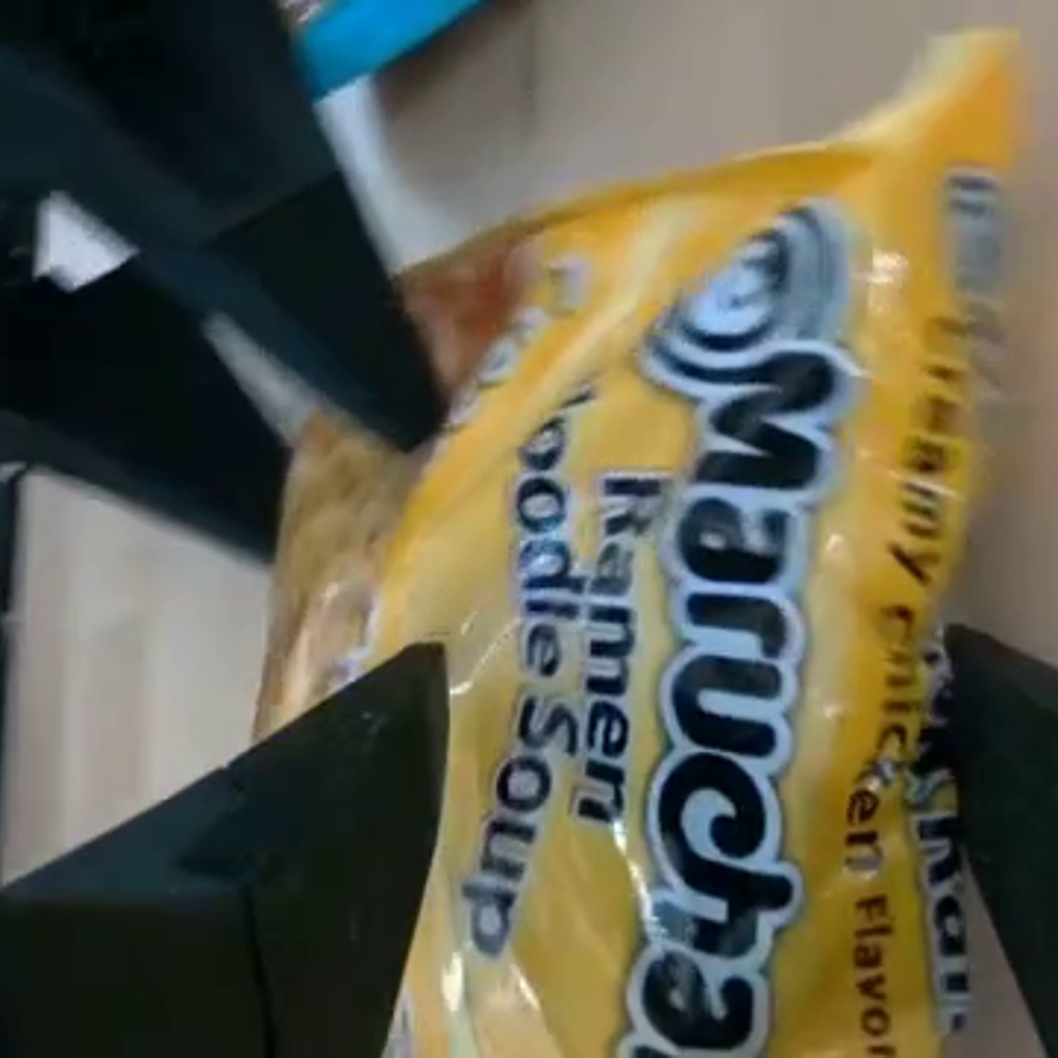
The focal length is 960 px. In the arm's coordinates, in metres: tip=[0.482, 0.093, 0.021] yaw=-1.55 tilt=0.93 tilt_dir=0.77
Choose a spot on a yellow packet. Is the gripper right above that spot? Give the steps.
Yellow packet: pixel (680, 559)
Spot straight below the gripper: (681, 693)
Gap right in the image ≈ 0.010 m
Gap up in the image ≈ 0.012 m
Image right, in the arm's axes = (cos(yaw), sin(yaw)) = (cos(-1.55), sin(-1.55)) = (0.021, -1.000)
Image up, in the arm's axes = (-sin(yaw), cos(yaw)) = (1.000, 0.021)
Move = gap right × image right + gap up × image up = 0.010 × (0.021, -1.000) + 0.012 × (1.000, 0.021) = (0.012, -0.010) m
Target = tip + move = (0.482, 0.093) + (0.012, -0.010) = (0.494, 0.083) m
Length of the move = √(0.012² + (-0.010)²) = 0.016 m
Lined up (within 0.02 m)? 0.016 < 0.02, so yes
